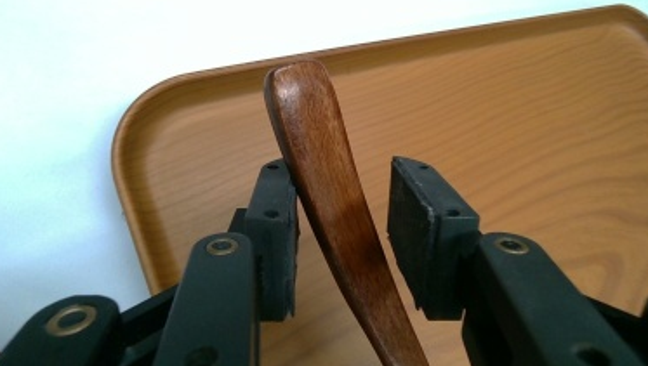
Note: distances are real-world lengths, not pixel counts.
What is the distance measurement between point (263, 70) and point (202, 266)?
0.329 ft

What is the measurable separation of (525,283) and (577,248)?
0.15 meters

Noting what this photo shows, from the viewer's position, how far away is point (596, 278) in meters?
0.18

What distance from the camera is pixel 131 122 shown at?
0.12m

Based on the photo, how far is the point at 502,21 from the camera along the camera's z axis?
0.709ft

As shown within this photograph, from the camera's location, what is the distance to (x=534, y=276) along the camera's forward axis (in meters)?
0.06

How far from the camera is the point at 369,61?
17.6 centimetres

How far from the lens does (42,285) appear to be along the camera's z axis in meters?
0.11

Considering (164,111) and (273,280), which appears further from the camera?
(164,111)

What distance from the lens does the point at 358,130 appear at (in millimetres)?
163

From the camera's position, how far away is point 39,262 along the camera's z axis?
0.11 m

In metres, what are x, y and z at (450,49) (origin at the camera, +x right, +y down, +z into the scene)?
(0.067, -0.071, 0.202)

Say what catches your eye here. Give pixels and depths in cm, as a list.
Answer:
- wooden spoon (334, 215): 8.9 cm

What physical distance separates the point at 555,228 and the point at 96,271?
0.19m

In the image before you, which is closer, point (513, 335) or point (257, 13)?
point (513, 335)

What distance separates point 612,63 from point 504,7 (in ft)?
0.30

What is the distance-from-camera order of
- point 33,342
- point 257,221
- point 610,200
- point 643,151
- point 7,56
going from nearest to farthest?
point 33,342 → point 257,221 → point 7,56 → point 610,200 → point 643,151

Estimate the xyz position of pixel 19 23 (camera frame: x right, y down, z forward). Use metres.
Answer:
(-0.107, -0.056, 0.131)
